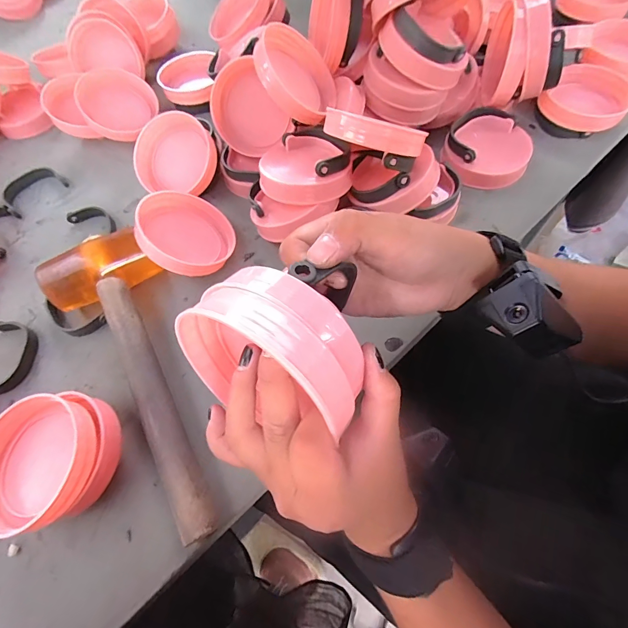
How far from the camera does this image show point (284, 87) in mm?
346

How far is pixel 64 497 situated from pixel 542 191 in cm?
55.6

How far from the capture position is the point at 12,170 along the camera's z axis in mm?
472

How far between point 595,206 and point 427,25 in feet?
1.64

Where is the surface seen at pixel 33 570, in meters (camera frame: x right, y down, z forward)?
(-0.215, 0.196, 0.270)

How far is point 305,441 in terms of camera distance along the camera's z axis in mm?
141

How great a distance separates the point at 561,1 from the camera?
0.51m

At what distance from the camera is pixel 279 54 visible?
0.38m

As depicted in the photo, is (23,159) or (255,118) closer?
(255,118)

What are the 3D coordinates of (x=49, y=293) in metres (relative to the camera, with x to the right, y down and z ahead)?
(-0.249, -0.019, 0.331)

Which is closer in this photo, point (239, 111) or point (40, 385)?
point (40, 385)

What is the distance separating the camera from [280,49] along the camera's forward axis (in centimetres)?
38.1

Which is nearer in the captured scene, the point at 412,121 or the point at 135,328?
the point at 135,328

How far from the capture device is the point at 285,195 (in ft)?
1.15

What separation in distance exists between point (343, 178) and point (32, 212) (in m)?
0.39

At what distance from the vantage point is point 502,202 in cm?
40.7

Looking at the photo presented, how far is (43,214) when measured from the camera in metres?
0.44

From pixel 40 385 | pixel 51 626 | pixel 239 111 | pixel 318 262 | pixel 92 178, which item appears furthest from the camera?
pixel 92 178

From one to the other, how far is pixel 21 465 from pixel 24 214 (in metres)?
0.32

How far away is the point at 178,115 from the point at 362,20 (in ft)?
0.78

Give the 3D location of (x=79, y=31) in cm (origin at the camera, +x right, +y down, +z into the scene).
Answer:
(-31.6, -38.1, 47.6)

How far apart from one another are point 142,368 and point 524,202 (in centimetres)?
44.5

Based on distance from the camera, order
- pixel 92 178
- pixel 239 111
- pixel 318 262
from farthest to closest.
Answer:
pixel 92 178 → pixel 239 111 → pixel 318 262
